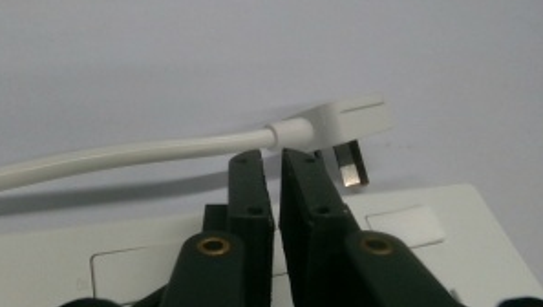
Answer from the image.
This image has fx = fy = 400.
Point to a flat plug, then give the depth in meters. Format: JSON
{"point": [350, 121], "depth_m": 0.154}

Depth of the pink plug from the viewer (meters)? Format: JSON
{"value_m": null}

